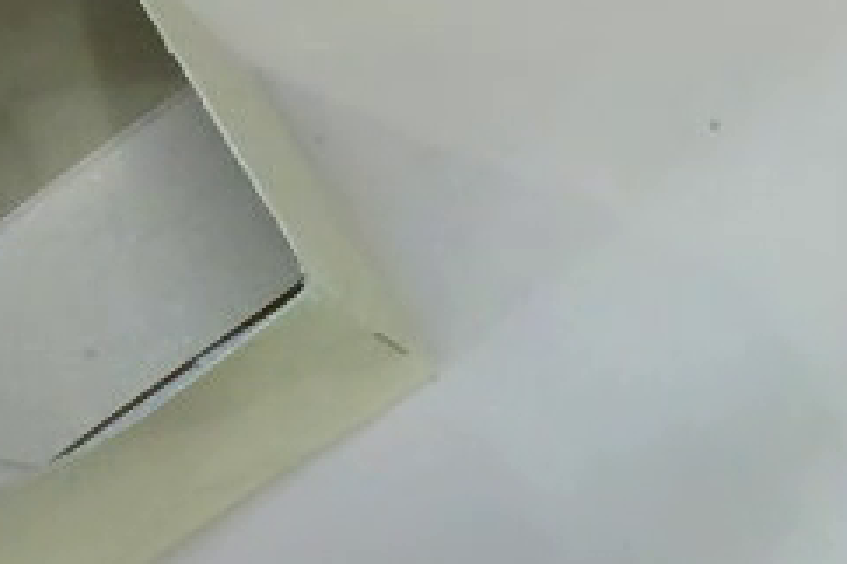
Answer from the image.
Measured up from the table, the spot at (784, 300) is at 0.0cm.
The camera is 23.9cm above the table.
